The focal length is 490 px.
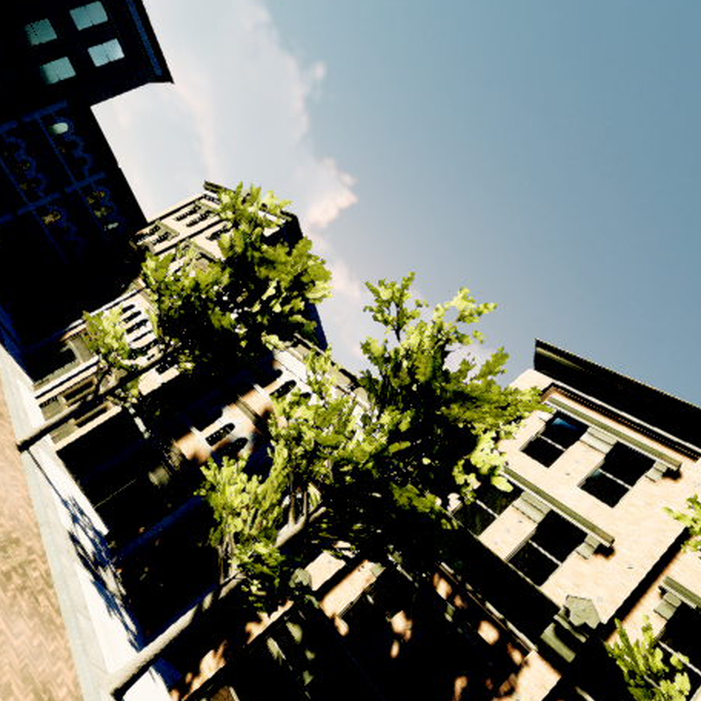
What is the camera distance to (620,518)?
1300cm

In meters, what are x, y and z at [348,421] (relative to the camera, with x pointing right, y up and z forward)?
(-0.10, -1.73, 11.91)

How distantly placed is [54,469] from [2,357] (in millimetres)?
5964

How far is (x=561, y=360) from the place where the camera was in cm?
1681

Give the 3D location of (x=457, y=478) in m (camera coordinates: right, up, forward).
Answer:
(1.99, -2.44, 9.53)

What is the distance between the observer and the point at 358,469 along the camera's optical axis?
9347mm

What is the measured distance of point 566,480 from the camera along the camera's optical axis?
14075mm

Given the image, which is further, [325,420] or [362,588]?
[362,588]

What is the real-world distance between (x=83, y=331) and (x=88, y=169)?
1179cm

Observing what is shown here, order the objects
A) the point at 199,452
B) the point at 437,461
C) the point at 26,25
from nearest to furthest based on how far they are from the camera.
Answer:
the point at 437,461 < the point at 199,452 < the point at 26,25

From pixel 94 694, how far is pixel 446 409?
8.08 meters

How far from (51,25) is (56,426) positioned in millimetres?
23667

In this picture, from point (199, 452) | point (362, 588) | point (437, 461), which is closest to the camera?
point (437, 461)

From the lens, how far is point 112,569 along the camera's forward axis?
1361cm

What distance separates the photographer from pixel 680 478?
13.5 metres

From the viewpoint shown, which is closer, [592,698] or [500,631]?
[592,698]

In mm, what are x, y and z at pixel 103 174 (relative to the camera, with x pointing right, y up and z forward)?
(-14791, 10495, 28250)

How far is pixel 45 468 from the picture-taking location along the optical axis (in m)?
13.6

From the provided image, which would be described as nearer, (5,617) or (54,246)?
(5,617)

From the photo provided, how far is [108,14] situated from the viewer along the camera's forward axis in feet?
85.4

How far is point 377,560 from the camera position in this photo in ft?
34.0

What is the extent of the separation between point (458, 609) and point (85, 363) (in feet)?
54.1

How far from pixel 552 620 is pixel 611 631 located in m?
1.29
